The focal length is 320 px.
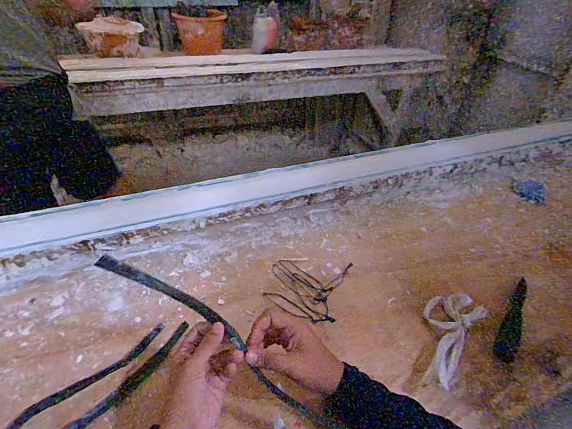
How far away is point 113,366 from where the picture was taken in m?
0.443

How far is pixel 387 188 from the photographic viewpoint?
0.771m

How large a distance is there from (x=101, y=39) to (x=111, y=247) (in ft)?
3.929

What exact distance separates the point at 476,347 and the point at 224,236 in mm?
470

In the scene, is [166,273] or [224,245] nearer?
[166,273]

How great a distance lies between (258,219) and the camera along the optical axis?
0.691 meters

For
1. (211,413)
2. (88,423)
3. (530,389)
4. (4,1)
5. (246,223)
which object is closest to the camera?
(211,413)

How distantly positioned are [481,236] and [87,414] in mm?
772

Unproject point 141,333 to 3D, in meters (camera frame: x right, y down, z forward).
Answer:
(-0.219, 0.181, 0.479)

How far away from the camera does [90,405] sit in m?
0.403

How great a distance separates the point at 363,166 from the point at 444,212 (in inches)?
8.80

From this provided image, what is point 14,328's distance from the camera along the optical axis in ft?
1.554

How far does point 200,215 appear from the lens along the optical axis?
625 millimetres

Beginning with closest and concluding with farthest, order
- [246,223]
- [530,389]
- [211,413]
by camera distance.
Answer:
[211,413] < [530,389] < [246,223]

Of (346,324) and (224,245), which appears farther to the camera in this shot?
(224,245)

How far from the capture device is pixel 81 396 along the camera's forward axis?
0.411 metres

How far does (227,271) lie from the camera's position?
58.0cm

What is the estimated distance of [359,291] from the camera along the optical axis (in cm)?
55.9

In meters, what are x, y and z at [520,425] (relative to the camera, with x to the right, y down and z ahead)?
(0.303, 0.273, 0.415)

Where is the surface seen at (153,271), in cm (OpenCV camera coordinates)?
(-23.7, 10.2, 56.3)

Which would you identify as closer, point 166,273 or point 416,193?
point 166,273

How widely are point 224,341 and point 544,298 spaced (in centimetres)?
58.4

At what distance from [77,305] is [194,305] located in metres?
0.279
